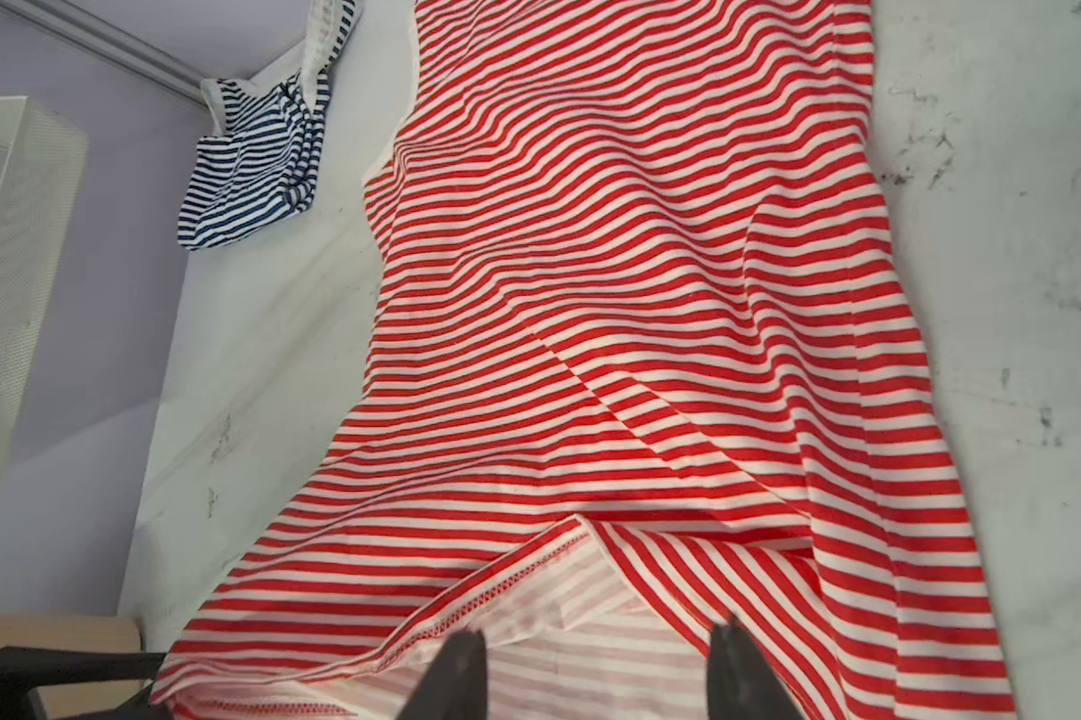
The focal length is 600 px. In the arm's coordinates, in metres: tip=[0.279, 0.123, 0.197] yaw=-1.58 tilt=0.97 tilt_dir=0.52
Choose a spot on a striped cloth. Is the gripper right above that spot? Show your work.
Striped cloth: at (638, 445)
Going straight down, the gripper lands at: (859, 599)
Error right in the picture ≈ -0.095 m
Error up in the picture ≈ 0.059 m
Picture right, in the arm's axes = (cos(yaw), sin(yaw)) = (cos(-1.58), sin(-1.58)) = (-0.009, -1.000)
Picture up, in the arm's axes = (-sin(yaw), cos(yaw)) = (1.000, -0.009)
Move = error right × picture right + error up × picture up = -0.095 × (-0.009, -1.000) + 0.059 × (1.000, -0.009) = (0.060, 0.094) m
New position = tip + move = (0.279, 0.123) + (0.060, 0.094) = (0.339, 0.217) m
Length of the move = √(0.060² + 0.094²) = 0.112 m
Lined up (within 0.02 m)? 0.112 ≥ 0.02, so no
